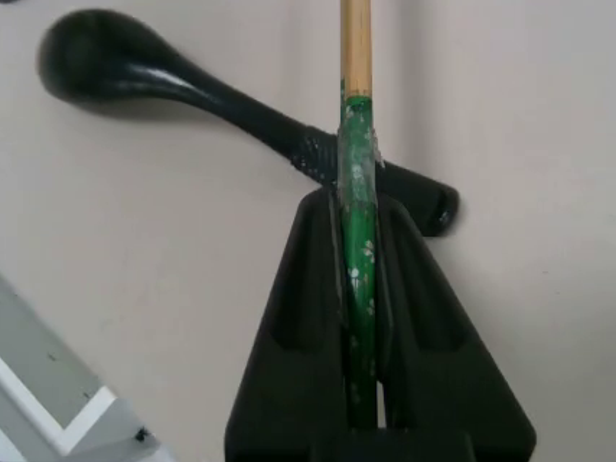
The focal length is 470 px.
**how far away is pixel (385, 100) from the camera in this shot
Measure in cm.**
It's 18.7 centimeters away.

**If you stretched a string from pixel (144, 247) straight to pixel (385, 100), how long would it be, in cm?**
It comes to 10.8 centimeters.

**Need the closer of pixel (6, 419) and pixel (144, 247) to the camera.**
Pixel (144, 247) is nearer.

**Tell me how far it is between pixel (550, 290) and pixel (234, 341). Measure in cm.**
approx 10.8 centimeters

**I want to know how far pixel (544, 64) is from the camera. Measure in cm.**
Its depth is about 19.0 centimeters.

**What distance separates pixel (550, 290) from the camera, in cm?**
Depth: 16.1 centimeters.

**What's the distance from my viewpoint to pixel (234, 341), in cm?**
It's about 16.0 centimeters away.

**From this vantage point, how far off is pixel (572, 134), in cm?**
17.9 centimeters or so.

